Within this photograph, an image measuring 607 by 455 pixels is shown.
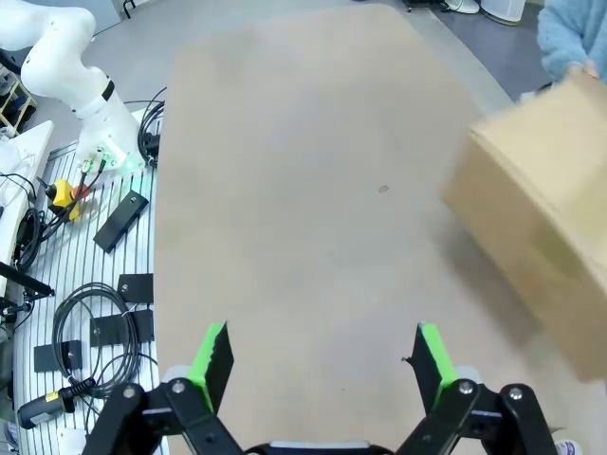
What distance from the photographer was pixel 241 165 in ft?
1.733

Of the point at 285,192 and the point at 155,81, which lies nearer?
the point at 285,192

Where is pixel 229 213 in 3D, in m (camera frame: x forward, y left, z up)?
(0.489, 0.109, 0.033)

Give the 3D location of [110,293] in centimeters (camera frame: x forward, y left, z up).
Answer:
(58.3, 38.0, -11.3)

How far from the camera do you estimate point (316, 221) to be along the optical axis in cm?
46.9

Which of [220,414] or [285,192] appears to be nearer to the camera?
[220,414]

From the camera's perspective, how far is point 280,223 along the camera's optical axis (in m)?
0.473

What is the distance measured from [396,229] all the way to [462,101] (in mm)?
310

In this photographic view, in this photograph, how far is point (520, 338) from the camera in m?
0.361

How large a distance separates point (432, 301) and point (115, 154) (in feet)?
2.499

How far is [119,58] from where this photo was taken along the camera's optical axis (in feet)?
7.919

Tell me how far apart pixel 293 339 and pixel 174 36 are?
2961 mm

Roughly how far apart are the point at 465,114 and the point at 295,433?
1.873 feet

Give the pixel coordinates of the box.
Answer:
(541, 238)

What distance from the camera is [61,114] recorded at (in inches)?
85.55

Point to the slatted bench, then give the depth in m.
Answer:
(80, 259), 0.661 m

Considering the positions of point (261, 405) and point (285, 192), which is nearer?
point (261, 405)

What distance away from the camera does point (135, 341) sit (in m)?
0.546

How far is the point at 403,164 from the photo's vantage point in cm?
49.7
